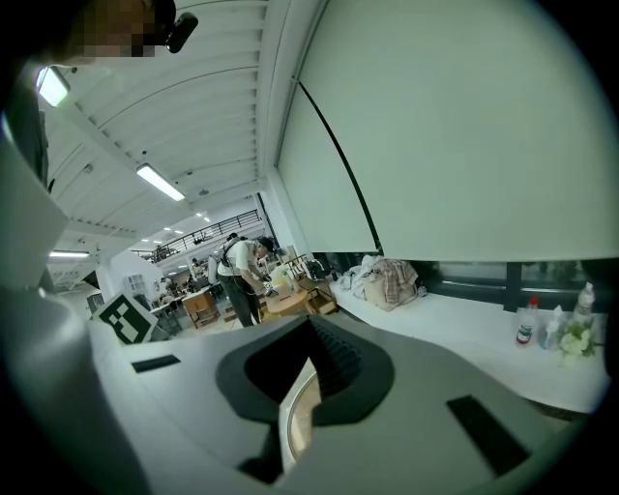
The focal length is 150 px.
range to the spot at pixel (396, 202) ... 79 centimetres
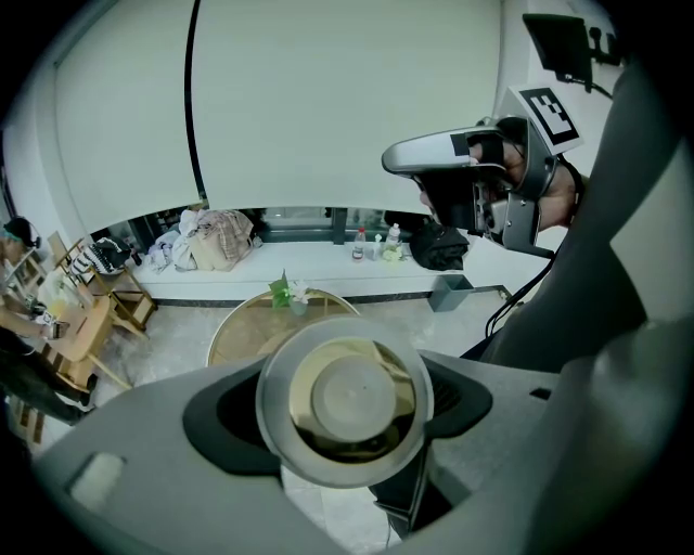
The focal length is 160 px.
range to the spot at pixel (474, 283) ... 132 centimetres
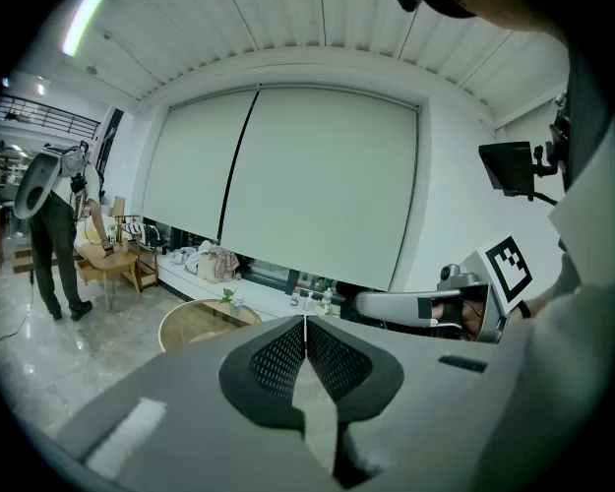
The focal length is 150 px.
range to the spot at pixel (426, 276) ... 100 centimetres
